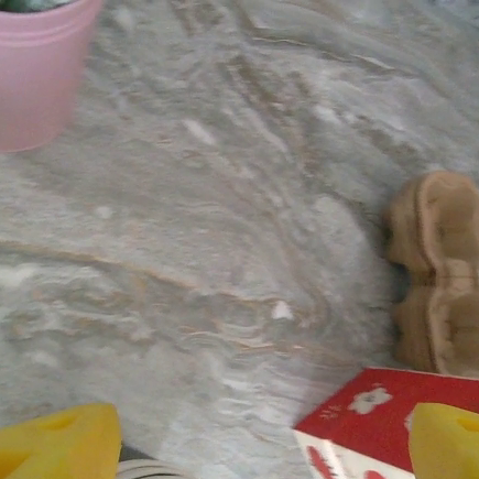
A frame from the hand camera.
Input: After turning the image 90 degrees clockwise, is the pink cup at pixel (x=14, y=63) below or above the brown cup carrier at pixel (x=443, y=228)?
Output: above
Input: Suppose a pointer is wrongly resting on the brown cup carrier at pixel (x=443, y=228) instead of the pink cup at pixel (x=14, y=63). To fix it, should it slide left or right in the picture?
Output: left
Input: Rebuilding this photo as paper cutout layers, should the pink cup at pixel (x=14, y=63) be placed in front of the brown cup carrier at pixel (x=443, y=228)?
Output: yes
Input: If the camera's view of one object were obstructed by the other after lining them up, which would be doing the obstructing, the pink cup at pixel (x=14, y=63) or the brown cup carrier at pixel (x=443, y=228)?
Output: the pink cup
